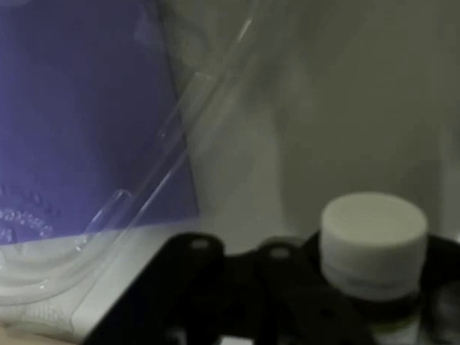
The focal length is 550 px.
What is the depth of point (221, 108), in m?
0.17
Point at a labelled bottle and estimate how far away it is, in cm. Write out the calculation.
Position in the image: (372, 223)
Opposite edges: (321, 263), (421, 270)
Size in pixels = sqrt((421 - 321)^2 + (270 - 263)^2) = 100 px
Actual size: about 2.3 cm
Distance = focal length * actual size / size in pixels = 550 * 2.3 / 100 = 12.7 cm
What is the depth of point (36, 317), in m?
0.21
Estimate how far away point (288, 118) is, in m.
0.17
